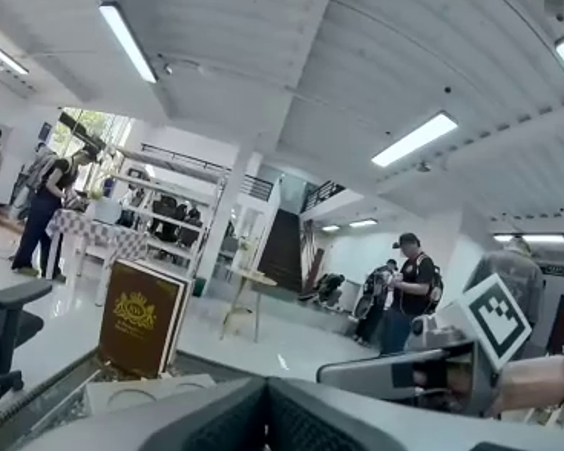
> What distance is the spot at pixel (111, 329) from the camera at?
[1] 10 centimetres
[2] 20 centimetres
[3] 37 centimetres
3
> Does the spot at pixel (216, 109) sit beyond the 800 centimetres mark from the camera?
[1] Yes
[2] No
2
> Under 300 centimetres from the camera, the spot at pixel (114, 250)?
[1] Yes
[2] No
1
> Of the spot at pixel (124, 275) and the spot at pixel (226, 129), which one is farther from the camera?
[1] the spot at pixel (226, 129)
[2] the spot at pixel (124, 275)
1
> Between the spot at pixel (226, 129) and the spot at pixel (216, 109), how far is it?
[1] 28 centimetres
[2] 49 centimetres
2
> What is the depth value of the spot at pixel (164, 223)?
[1] 186 centimetres
[2] 750 centimetres
[3] 373 centimetres
3
